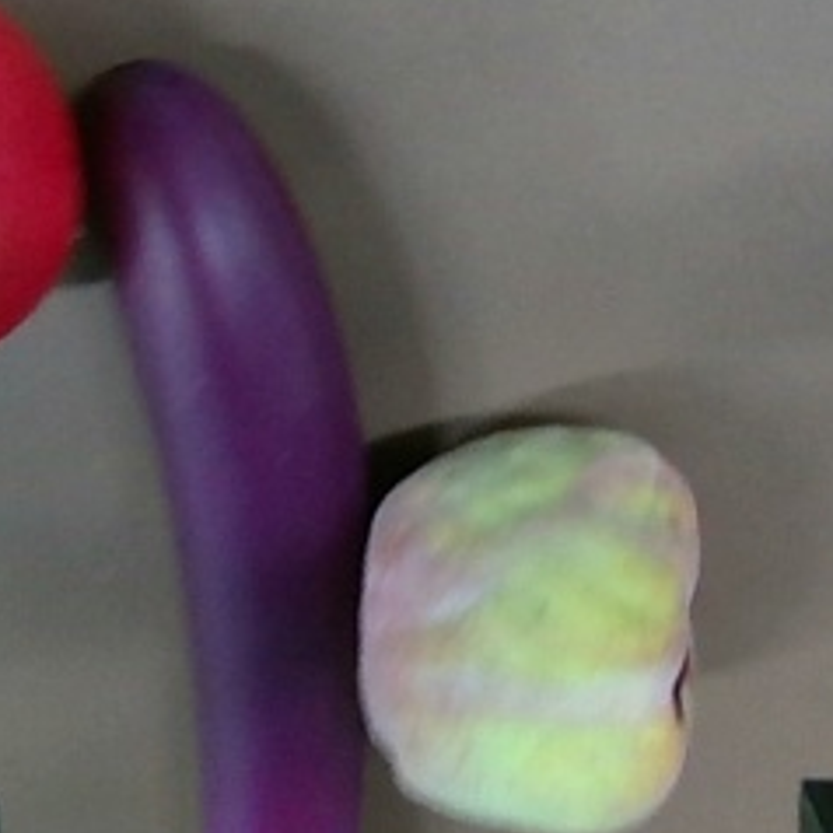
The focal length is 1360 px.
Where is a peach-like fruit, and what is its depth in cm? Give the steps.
Position in the image: (530, 628)
Edges: (514, 832), (540, 430)
Size in pixels = sqrt((540 - 514)^2 + (832 - 430)^2) = 403 px
True size ≈ 7.6 cm
Distance from the camera = focal length * true size / size in pixels = 1360 * 7.6 / 403 = 25.6 cm
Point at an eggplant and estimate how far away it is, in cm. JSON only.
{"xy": [239, 484], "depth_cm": 25.6}
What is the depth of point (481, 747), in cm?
24.2
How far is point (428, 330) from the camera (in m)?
0.280
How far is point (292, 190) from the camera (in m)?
0.269
